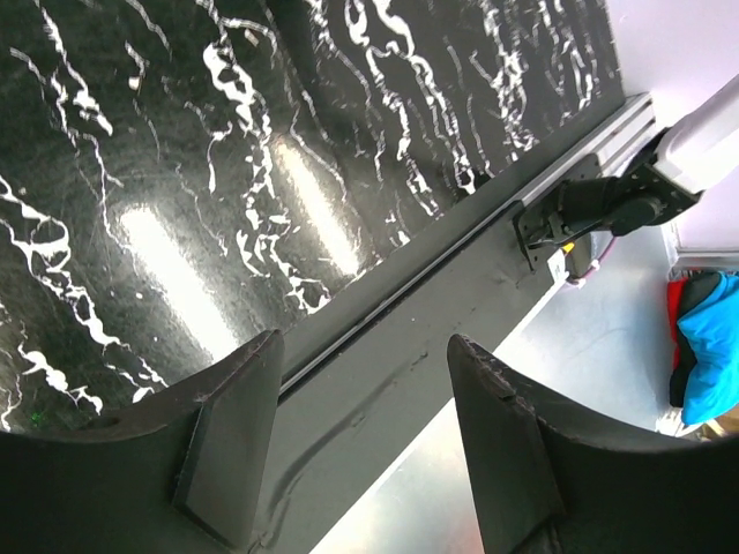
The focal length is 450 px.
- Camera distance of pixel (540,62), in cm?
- 53.1 centimeters.
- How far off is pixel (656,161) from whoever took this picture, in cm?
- 41.5 centimeters.
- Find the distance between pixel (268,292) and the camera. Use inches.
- 13.3 inches.
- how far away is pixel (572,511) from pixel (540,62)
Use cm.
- 57.9 centimeters.
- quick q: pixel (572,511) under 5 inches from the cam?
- Yes.
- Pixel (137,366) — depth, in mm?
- 286 millimeters.
